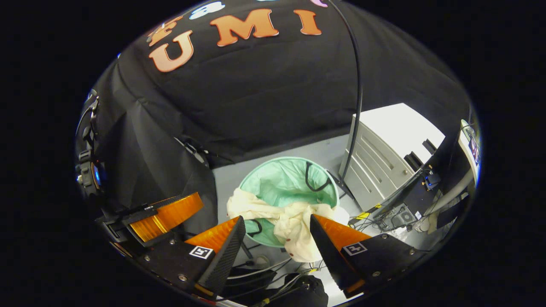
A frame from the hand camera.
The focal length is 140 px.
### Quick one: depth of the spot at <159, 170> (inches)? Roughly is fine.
24

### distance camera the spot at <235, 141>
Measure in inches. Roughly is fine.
41

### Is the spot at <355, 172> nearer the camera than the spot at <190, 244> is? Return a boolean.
False

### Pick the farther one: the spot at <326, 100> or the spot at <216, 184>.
spot at <216, 184>

